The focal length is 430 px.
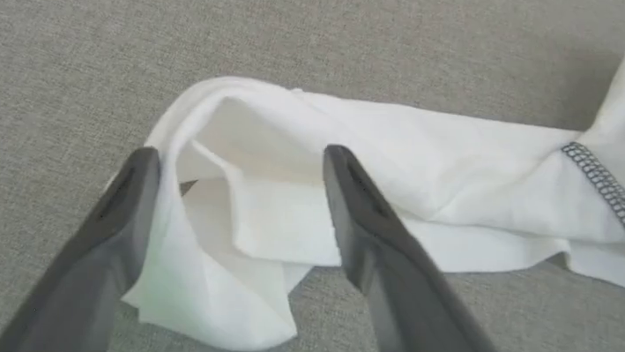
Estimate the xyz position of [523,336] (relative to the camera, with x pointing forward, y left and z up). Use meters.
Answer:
(0.189, -0.079, -0.061)

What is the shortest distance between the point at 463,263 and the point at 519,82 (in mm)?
112

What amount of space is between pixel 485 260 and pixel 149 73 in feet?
0.539

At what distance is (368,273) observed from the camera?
3.49 inches

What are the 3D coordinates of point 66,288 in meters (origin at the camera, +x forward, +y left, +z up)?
(0.066, 0.040, -0.019)

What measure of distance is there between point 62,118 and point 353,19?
6.21 inches

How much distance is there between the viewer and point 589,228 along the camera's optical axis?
19.9 centimetres

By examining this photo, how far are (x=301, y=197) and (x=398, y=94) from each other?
0.080 metres

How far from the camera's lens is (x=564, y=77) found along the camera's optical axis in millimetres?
264

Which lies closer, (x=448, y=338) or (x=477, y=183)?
(x=448, y=338)

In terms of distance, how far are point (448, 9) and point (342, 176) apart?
20.2 centimetres

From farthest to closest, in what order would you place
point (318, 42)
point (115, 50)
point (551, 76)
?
point (551, 76) > point (318, 42) > point (115, 50)

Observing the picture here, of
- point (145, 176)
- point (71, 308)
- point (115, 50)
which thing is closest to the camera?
point (71, 308)

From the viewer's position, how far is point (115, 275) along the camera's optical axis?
7.6 cm

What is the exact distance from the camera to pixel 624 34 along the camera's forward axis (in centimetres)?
30.9

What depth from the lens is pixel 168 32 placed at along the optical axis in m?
0.196

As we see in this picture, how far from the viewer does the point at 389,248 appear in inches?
3.39

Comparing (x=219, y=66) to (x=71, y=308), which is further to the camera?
(x=219, y=66)

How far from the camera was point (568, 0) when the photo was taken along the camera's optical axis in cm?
31.0

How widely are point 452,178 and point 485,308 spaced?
5.2cm

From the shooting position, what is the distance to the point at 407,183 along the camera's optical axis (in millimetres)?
193

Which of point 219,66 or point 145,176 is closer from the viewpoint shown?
point 145,176

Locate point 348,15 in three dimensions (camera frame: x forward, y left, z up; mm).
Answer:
(235, -20, 87)
